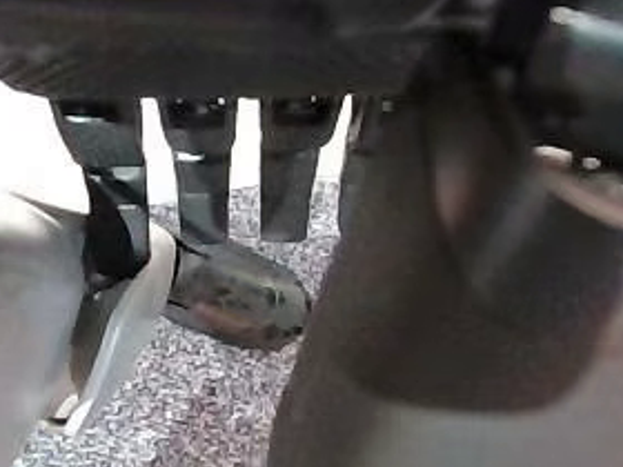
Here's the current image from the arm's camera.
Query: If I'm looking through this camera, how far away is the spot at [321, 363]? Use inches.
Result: 3.3 in
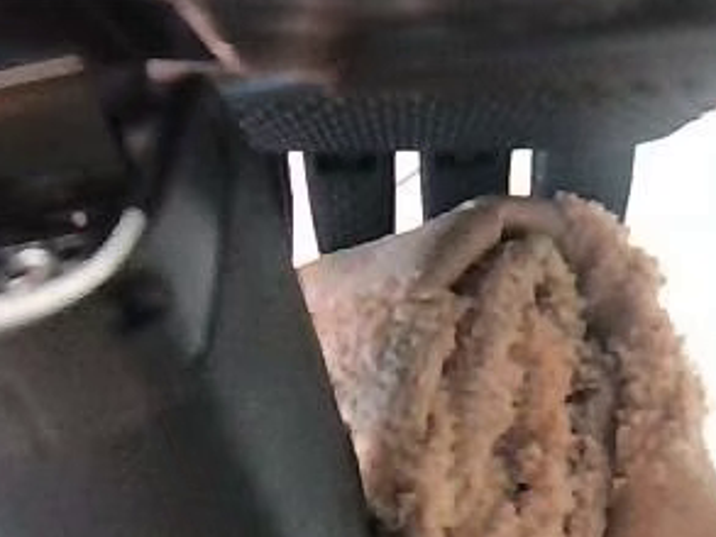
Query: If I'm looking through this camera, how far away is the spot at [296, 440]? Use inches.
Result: 2.8 in
